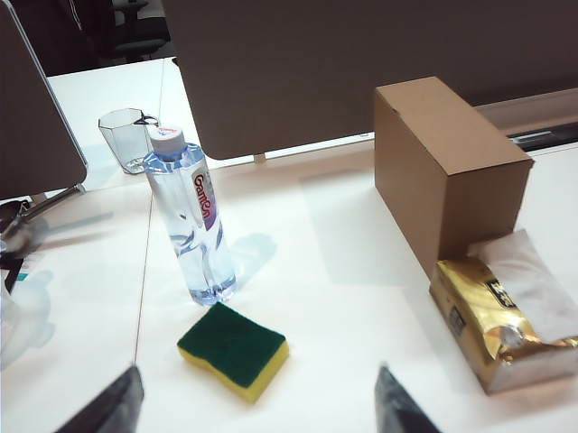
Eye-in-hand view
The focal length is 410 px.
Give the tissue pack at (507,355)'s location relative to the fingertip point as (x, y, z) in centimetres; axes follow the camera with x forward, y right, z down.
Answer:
(28.4, 20.3, 8.9)
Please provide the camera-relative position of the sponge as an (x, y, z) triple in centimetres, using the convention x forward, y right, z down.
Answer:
(43.7, -5.6, 14.4)
